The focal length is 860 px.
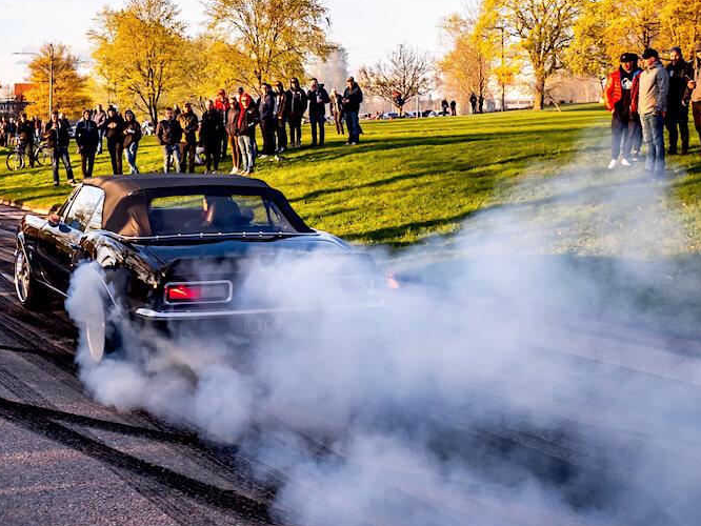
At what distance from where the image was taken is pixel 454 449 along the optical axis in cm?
437

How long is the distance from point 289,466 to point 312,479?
19cm

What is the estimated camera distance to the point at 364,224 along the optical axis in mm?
12676

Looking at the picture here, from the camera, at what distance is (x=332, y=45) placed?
156 feet

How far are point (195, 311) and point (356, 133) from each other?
16741 millimetres

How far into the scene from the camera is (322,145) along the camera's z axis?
870 inches

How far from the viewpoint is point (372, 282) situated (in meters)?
5.71

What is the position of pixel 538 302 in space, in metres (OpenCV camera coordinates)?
(1.79, 0.38, 8.17)

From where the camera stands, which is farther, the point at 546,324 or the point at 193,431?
the point at 546,324

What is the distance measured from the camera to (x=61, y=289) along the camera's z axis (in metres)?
6.77

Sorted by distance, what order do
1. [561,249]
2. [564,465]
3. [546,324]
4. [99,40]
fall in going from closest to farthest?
[564,465] < [546,324] < [561,249] < [99,40]

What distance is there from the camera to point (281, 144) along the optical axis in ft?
71.9

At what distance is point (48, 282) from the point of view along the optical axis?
7.20 meters

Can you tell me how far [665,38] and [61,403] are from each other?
39.2 meters

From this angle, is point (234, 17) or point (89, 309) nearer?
point (89, 309)

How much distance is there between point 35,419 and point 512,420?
273 centimetres

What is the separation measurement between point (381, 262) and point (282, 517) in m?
6.96

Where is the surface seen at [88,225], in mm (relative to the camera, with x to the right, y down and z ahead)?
(-1931, -271, 6439)

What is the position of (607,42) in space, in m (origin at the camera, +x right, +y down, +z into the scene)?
(13.14, -11.21, 44.70)

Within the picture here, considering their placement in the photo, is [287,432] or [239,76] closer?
[287,432]

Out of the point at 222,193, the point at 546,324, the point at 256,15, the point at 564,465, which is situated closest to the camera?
the point at 564,465

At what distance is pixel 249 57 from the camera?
46.7 metres

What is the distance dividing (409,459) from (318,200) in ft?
37.0
